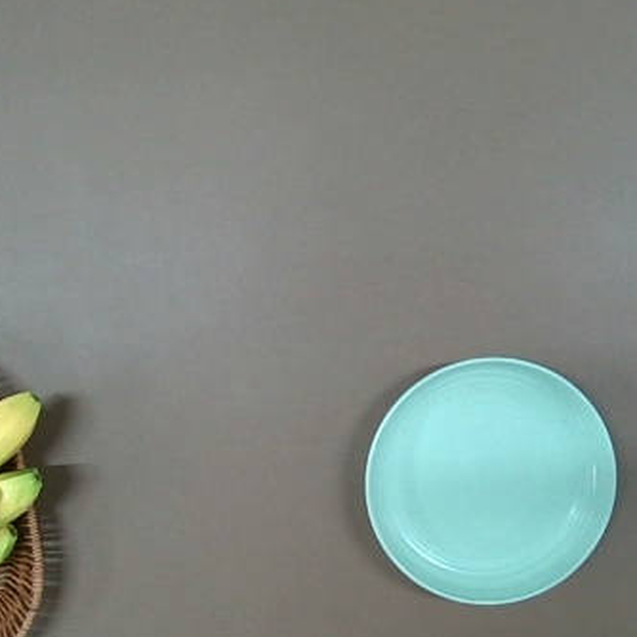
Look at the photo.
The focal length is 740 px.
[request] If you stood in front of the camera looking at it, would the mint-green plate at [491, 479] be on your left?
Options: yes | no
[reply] yes
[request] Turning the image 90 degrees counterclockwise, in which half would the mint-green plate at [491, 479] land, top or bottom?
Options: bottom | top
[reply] top
